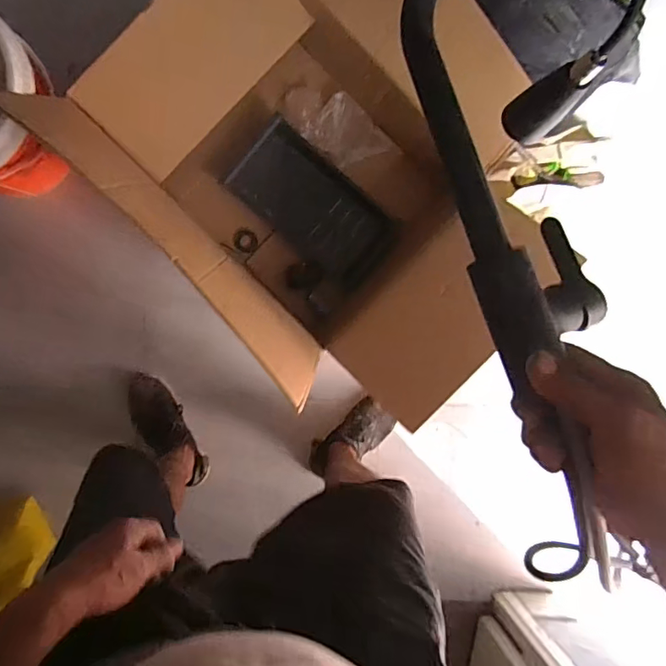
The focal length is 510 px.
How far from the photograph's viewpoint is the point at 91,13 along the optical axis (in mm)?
872

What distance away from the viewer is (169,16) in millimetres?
911

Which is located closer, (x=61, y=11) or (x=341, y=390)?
(x=61, y=11)

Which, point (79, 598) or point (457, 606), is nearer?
point (79, 598)

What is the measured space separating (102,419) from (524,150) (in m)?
1.23

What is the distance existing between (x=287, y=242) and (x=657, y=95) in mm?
1024

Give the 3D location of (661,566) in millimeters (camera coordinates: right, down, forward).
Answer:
(207, 148, 356)

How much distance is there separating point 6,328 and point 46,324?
9.0cm

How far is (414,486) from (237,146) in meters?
1.13

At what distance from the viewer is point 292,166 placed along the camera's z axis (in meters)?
1.15

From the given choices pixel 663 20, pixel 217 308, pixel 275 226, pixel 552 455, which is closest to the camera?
pixel 552 455

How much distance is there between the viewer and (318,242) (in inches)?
46.46

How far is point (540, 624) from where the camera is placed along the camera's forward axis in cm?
128.0

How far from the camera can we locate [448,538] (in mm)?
1535

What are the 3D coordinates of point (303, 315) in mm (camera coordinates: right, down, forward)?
(-74, -43, 1207)

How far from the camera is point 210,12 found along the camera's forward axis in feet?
3.08

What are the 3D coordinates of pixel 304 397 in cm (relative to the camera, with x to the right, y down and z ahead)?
(-4.9, 10.3, 82.8)

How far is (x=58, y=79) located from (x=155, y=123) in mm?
190

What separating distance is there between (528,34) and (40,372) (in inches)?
53.01

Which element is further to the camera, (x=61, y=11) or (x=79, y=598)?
(x=61, y=11)

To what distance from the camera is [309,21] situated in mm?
997

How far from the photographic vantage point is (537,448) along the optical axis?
1.294ft

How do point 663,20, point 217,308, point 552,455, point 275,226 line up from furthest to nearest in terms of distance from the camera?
point 663,20
point 275,226
point 217,308
point 552,455
